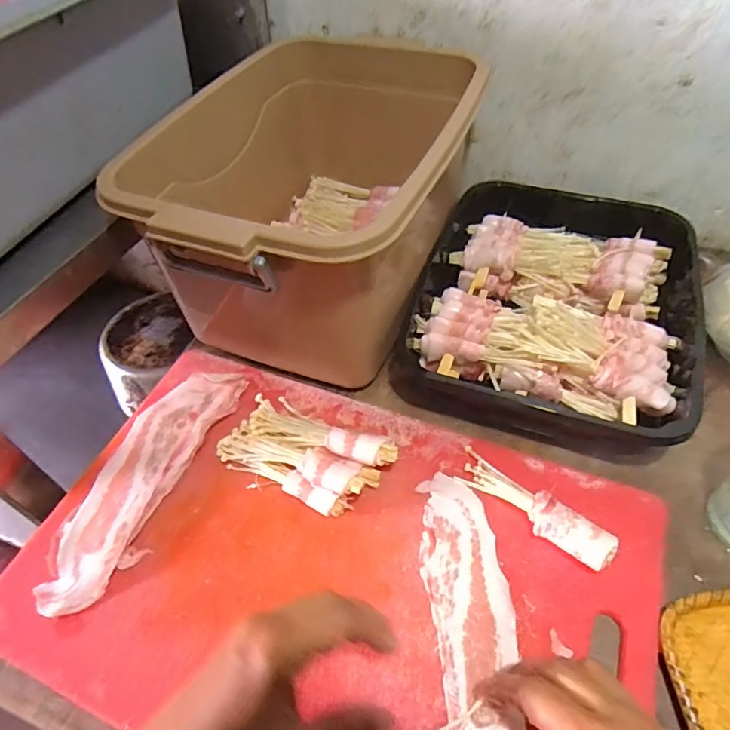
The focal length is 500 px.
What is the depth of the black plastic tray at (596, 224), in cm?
47.9
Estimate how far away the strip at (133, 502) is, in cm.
40.1
